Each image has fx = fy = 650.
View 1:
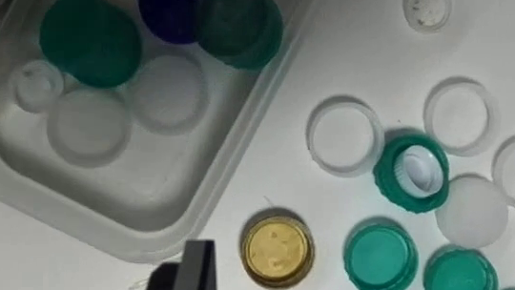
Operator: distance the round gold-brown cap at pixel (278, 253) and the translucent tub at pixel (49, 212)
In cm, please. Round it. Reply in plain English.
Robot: My estimate is 12 centimetres.
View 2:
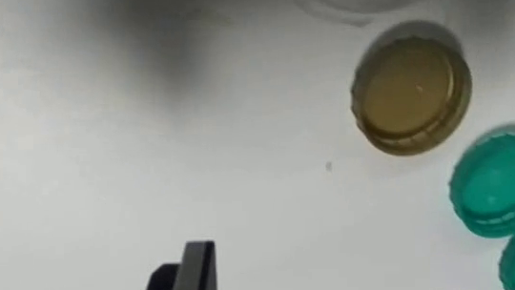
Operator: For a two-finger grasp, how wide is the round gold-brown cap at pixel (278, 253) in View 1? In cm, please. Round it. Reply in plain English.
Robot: That'd be about 4 centimetres.
